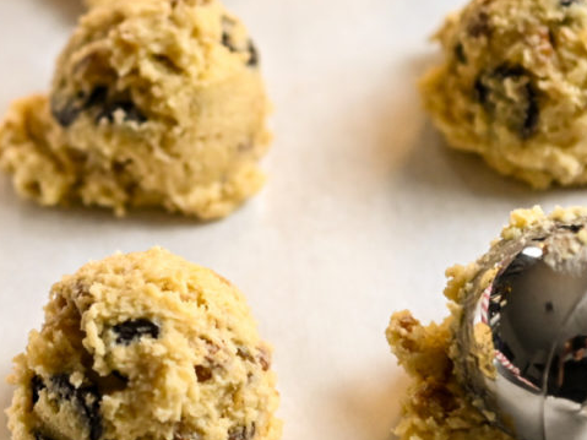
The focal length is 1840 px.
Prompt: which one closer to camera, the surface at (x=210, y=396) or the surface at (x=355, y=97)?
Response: the surface at (x=210, y=396)

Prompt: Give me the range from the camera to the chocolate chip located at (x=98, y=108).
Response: about 326 mm

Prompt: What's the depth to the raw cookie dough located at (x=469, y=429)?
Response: about 293 mm

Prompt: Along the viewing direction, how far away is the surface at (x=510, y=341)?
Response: about 280 mm

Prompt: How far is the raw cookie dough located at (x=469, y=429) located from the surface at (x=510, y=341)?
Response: about 20 mm

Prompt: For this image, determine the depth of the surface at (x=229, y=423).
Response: about 290 mm

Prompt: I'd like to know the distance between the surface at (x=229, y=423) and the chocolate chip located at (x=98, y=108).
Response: about 69 mm

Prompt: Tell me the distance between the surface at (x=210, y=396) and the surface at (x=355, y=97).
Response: about 89 mm

